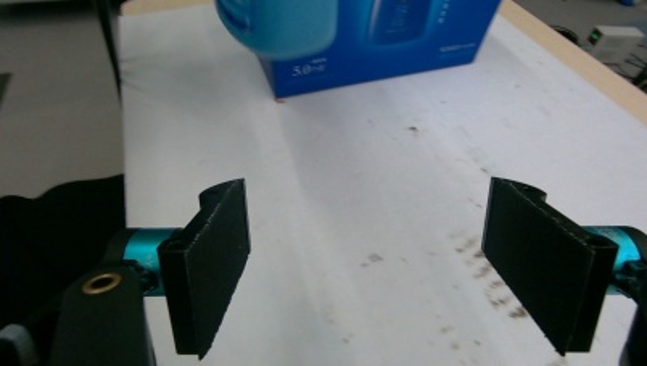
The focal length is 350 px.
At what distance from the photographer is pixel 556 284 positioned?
0.075 m

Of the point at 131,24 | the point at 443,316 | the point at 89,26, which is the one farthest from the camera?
the point at 89,26

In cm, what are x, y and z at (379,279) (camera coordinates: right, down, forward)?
(3.9, 6.7, 24.4)

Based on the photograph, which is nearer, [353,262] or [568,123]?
[353,262]

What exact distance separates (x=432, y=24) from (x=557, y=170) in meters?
0.185

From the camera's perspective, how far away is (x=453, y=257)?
0.842 feet

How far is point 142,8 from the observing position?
0.453m

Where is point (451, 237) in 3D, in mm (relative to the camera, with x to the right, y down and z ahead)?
(98, 42, 266)

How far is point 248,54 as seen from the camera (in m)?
0.400

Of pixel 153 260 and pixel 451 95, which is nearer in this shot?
pixel 153 260

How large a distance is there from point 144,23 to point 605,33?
1.658 metres

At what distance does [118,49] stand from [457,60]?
389 millimetres

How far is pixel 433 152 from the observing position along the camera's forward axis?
1.052ft

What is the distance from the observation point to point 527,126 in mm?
349

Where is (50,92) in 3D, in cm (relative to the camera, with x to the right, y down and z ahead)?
(-99.6, -33.0, 128.2)

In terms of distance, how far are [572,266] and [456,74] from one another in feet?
1.215

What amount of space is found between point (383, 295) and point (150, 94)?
0.292 metres

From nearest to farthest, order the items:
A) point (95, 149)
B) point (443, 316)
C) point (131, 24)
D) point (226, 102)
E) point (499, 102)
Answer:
point (443, 316)
point (226, 102)
point (499, 102)
point (131, 24)
point (95, 149)

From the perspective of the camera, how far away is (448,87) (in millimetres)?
382

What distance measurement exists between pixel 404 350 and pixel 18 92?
5.318 feet

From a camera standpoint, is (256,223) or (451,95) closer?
(256,223)

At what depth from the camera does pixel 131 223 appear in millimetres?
260

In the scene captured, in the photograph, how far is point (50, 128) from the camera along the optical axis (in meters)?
1.176
